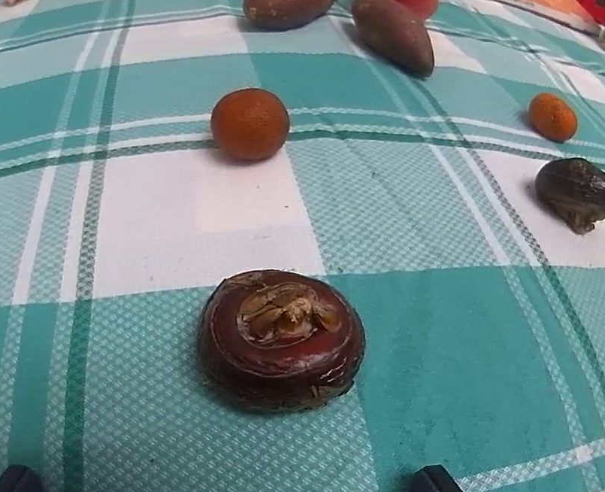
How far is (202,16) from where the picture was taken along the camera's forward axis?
1.050 feet

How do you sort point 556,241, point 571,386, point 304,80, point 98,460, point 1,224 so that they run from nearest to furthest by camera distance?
point 98,460
point 571,386
point 1,224
point 556,241
point 304,80

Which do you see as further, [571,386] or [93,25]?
[93,25]

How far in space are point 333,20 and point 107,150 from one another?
0.735ft

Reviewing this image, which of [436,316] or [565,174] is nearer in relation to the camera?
[436,316]

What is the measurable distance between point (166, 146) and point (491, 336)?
0.150 metres

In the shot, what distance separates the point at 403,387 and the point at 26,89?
0.258 meters

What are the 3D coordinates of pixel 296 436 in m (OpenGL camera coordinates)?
(-0.001, -0.049, -0.113)

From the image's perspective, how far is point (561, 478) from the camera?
112 mm

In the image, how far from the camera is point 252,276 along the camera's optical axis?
12.8 cm

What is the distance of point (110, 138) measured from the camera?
7.77 inches

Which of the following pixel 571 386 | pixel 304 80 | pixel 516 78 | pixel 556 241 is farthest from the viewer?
pixel 516 78

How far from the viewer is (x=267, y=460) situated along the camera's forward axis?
10.8cm

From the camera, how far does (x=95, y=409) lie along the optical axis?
111mm

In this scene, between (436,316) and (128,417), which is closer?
(128,417)

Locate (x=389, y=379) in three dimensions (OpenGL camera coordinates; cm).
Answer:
(2.6, -3.7, -12.9)

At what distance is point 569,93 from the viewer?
1.065 ft

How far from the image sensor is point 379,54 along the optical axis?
29.2 centimetres

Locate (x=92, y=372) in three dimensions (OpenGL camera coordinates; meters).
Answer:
(-0.059, -0.035, -0.118)

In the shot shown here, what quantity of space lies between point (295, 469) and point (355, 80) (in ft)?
0.709

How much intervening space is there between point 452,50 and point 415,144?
0.166 m

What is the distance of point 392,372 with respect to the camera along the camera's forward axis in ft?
0.428

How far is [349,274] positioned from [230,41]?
20.4 centimetres
